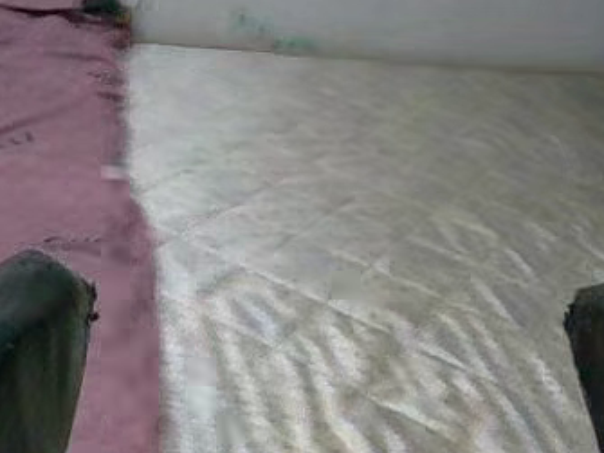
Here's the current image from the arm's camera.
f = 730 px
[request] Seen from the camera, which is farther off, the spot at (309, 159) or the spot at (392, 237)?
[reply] the spot at (309, 159)
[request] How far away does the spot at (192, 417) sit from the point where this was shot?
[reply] 60.7 cm
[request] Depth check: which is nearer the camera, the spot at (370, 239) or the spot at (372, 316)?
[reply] the spot at (372, 316)
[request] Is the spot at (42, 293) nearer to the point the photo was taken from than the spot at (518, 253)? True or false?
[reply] true
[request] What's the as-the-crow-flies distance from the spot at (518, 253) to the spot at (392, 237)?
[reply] 16.1 cm
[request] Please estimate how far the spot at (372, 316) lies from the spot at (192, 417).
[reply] 24.0 cm
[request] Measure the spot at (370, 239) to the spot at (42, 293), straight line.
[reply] 82.7 cm
